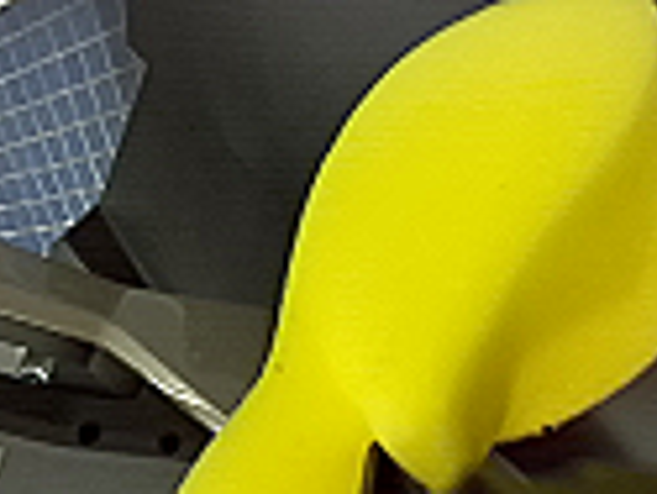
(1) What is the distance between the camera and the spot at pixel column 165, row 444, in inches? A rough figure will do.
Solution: 7 inches.
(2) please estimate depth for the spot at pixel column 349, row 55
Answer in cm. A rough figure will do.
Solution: It's 23 centimetres away.
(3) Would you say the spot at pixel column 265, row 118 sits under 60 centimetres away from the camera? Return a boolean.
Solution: true
